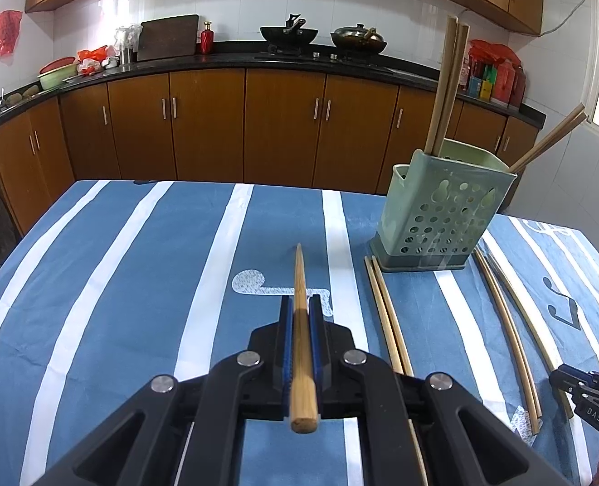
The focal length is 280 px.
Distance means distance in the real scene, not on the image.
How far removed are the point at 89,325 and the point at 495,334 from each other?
1.372 feet

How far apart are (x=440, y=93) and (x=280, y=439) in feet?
0.878

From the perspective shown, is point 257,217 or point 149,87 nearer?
point 257,217

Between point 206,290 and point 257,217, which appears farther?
point 257,217

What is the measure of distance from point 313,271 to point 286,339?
20.4cm

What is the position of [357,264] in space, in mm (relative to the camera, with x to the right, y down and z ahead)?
(66, 24, 311)

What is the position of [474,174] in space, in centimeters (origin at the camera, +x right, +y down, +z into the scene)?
(16.7, -6.5, 22.1)

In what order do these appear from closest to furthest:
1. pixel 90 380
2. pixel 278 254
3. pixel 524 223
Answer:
pixel 90 380
pixel 278 254
pixel 524 223

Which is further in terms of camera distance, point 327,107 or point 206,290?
point 327,107

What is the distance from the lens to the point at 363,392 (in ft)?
0.215

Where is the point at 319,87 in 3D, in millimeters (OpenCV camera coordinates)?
(96, -739, 1173)

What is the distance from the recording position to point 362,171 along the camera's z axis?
4.900 feet

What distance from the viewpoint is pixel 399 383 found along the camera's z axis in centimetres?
7.3

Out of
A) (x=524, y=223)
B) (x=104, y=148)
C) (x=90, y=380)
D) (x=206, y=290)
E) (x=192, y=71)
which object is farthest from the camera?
(x=104, y=148)

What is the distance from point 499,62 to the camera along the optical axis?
1.238 meters

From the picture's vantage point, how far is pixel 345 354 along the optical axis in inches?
3.19

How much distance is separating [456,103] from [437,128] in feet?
4.774

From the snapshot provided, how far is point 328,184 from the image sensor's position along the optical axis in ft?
5.044

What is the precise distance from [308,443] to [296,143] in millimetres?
1366

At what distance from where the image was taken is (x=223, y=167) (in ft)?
4.657

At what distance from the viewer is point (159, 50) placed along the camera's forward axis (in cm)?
131.3

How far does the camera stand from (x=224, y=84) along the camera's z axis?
3.697 feet

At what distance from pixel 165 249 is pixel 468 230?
0.347 metres
